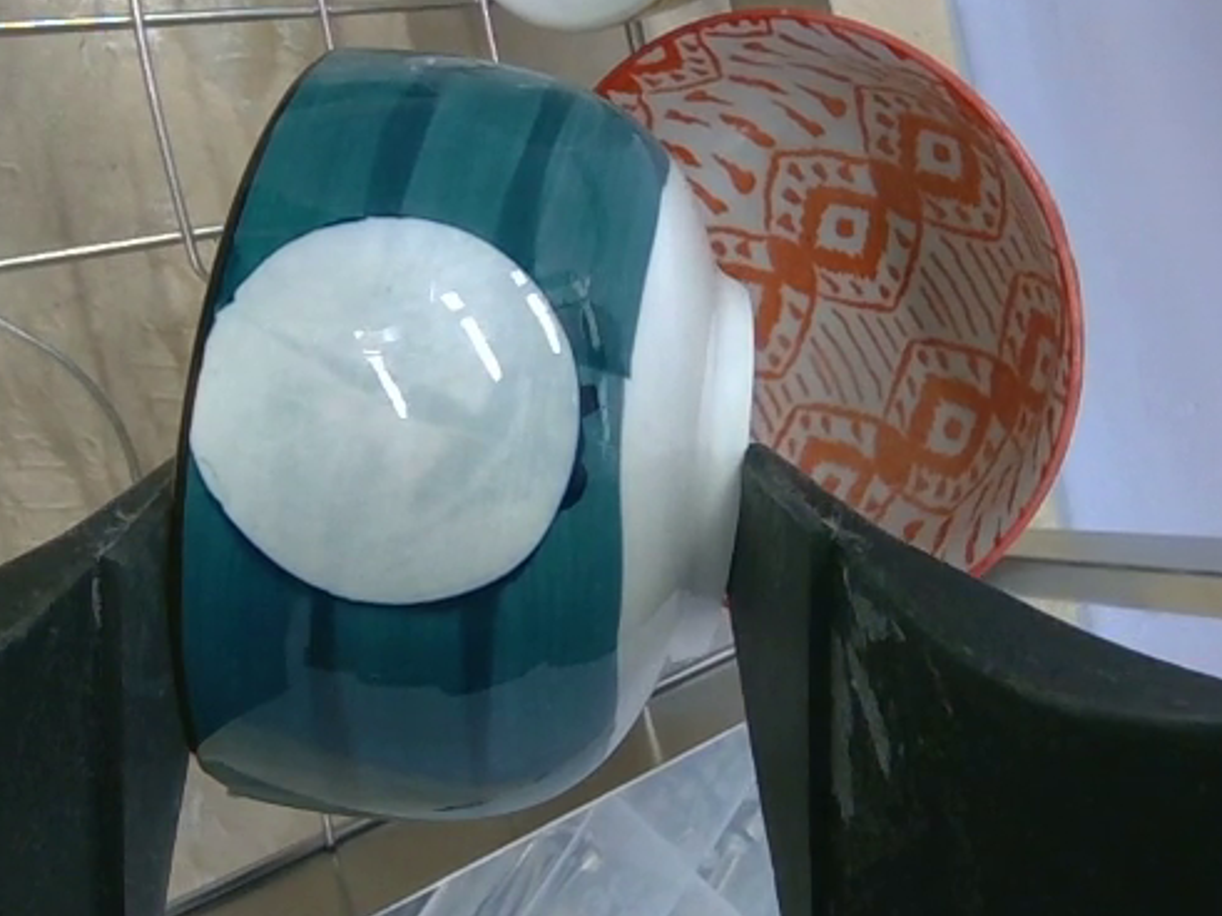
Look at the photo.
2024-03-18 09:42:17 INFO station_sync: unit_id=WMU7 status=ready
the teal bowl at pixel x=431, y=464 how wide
Around 2.6 inches, I'd say.
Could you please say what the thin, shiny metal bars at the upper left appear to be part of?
They appear to be part of a metal wire rack.
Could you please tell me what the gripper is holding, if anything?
A teal and white bowl
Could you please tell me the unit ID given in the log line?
WMU7
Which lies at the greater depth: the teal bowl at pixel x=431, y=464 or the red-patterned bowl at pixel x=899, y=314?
That would be the red-patterned bowl.
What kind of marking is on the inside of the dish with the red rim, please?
Orange-red squarish shapes and streaks
